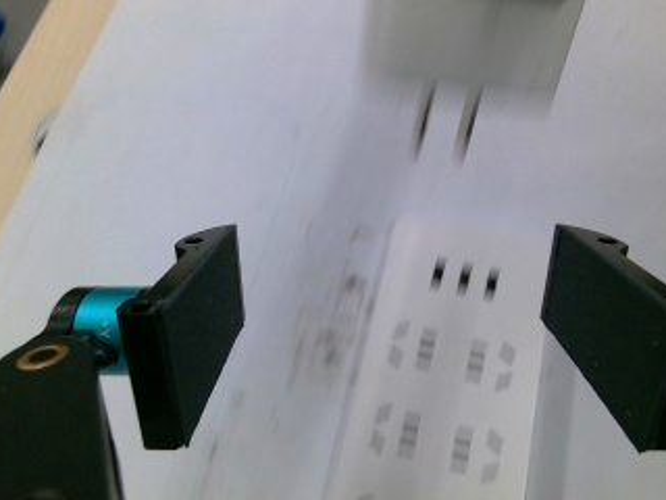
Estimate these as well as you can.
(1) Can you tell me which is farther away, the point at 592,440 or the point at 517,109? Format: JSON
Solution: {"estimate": "point at 517,109"}
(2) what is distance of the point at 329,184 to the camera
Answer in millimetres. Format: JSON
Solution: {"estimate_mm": 300}
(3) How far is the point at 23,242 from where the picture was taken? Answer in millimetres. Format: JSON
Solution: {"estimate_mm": 328}
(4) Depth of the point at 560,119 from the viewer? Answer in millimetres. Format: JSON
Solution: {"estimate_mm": 285}
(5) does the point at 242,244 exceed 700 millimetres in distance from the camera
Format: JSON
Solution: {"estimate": false}
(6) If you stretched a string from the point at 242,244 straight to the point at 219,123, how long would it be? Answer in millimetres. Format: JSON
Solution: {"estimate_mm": 97}
